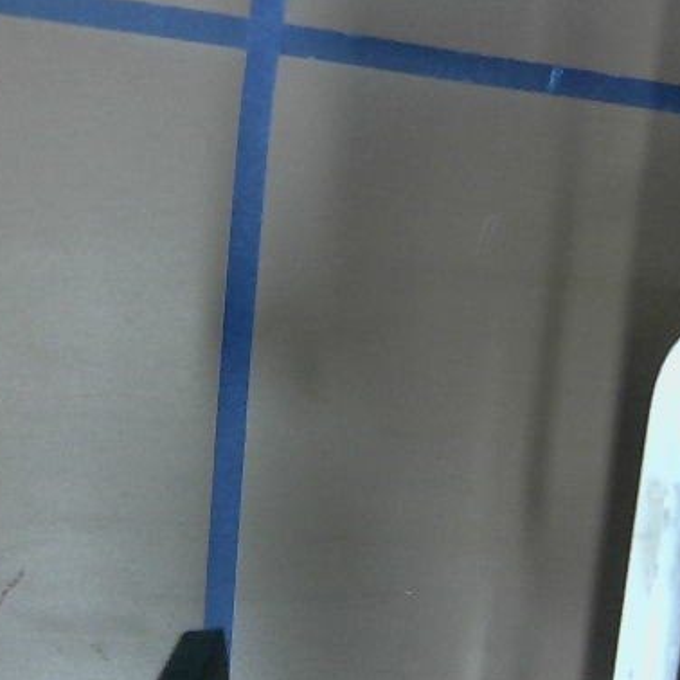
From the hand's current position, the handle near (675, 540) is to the right.
